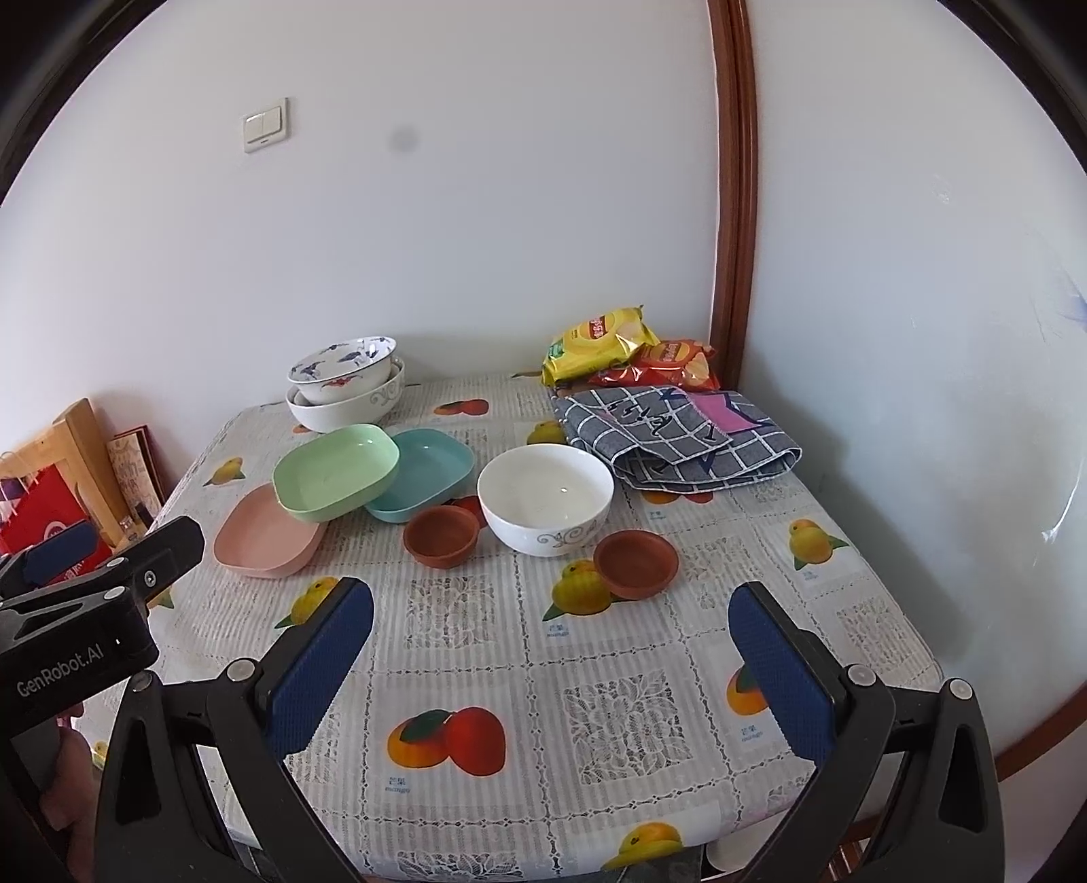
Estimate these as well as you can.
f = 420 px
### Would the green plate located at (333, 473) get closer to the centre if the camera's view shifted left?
yes

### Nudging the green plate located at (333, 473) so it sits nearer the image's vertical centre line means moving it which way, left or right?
right

